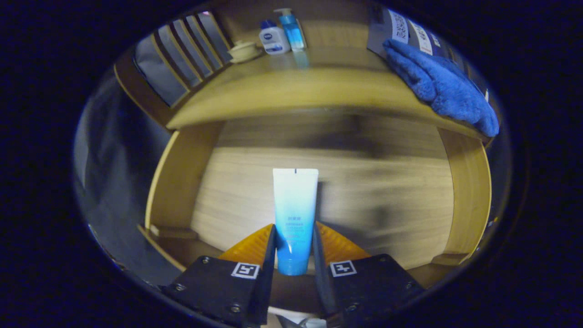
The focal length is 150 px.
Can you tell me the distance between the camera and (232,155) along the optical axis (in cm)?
26.7

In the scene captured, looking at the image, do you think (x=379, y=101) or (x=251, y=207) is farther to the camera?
(x=251, y=207)

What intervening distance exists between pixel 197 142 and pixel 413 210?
403 mm

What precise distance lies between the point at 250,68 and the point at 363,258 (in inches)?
14.36

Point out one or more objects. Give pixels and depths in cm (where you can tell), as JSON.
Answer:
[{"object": "open light-wood drawer", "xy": [182, 182], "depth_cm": 21.9}, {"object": "little cream-coloured lidded dish", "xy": [243, 50]}, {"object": "clear blue pump bottle", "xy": [292, 28]}, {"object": "dark blue cap", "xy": [267, 24]}, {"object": "light-wood worktop", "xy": [292, 91], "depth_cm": 14.4}, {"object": "white-to-blue plastic squeeze tube", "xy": [294, 213], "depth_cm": 12.8}]

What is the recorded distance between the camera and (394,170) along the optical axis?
0.634 feet

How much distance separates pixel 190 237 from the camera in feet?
0.64

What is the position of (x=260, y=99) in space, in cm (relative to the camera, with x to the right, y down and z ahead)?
(-4.0, -9.1, 14.8)

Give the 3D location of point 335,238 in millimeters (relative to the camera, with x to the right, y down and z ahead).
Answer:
(33, 65, 108)

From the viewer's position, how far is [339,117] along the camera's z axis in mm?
250

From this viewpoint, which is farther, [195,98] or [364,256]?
[195,98]

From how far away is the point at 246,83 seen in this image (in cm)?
18.2

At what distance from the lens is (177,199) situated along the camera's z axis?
205 millimetres

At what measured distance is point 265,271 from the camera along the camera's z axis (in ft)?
0.22

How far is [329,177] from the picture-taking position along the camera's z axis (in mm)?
213

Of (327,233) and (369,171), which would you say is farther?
(369,171)

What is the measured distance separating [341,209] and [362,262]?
13.1 cm

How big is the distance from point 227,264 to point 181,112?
0.936 ft
